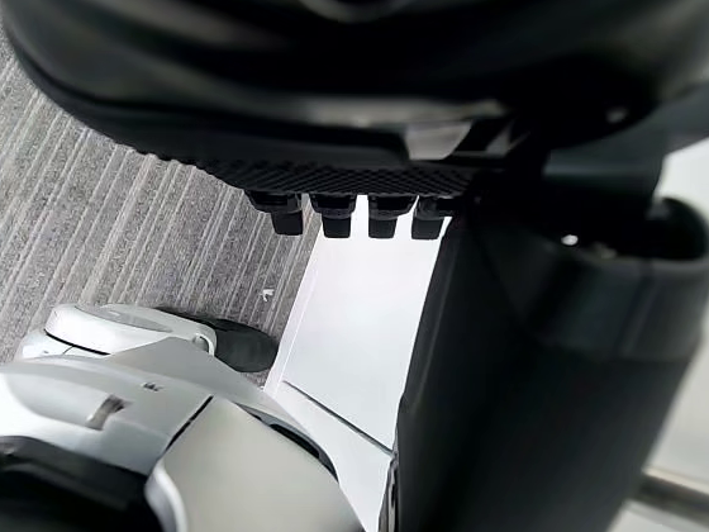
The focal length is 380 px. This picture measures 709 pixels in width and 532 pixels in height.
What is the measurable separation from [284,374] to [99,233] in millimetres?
335

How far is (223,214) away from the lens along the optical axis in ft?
2.00

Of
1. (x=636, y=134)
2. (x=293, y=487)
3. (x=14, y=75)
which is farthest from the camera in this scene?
(x=14, y=75)

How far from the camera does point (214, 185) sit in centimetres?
61.0

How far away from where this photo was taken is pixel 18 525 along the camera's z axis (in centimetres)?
8.3

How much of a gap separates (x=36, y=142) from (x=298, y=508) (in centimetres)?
65.4

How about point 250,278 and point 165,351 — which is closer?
point 165,351

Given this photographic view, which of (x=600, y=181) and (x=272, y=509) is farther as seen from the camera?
(x=272, y=509)

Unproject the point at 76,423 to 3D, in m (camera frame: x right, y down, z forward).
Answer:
(-0.083, 0.047, 0.112)

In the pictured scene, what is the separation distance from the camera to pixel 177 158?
0.07 meters

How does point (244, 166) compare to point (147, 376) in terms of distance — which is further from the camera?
point (147, 376)

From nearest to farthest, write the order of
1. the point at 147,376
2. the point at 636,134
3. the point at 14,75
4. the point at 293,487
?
1. the point at 636,134
2. the point at 293,487
3. the point at 147,376
4. the point at 14,75

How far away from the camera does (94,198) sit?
0.55 m

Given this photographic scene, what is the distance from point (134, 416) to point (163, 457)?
0.02 meters

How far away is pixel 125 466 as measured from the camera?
0.347 feet

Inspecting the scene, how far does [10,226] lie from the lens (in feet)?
1.69

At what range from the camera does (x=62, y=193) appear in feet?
1.77

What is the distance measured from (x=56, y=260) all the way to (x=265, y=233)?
0.29 metres

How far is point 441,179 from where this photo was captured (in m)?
0.07

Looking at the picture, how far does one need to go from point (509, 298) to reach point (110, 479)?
114 mm

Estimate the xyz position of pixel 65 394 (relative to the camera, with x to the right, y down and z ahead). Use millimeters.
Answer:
(-91, 40, 118)

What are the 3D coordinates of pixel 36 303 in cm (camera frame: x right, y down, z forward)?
(-43.2, 5.1, 51.5)

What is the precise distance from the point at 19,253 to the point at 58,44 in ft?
2.05
